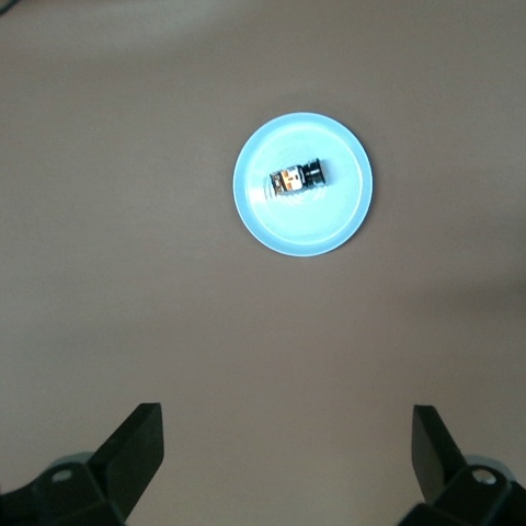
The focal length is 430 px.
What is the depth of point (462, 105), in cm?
52.9
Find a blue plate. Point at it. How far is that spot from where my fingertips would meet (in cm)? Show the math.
Where the fingertips would meet: at (288, 428), depth ≈ 16.4 cm
Blue plate: at (309, 221), depth ≈ 57.4 cm
Forward = object depth - fingertip depth = 57.4 - 16.4 = 41.0 cm
Right of the fingertips ≈ 0.3 cm
Down from the fingertips ≈ -12.4 cm
Straight-line distance = sqrt(forward^2 + right^2 + down^2) = sqrt(41.0^2 + 0.3^2 + (-12.4)^2) = 42.8 cm
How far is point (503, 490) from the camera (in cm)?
9.9
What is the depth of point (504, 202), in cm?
53.9
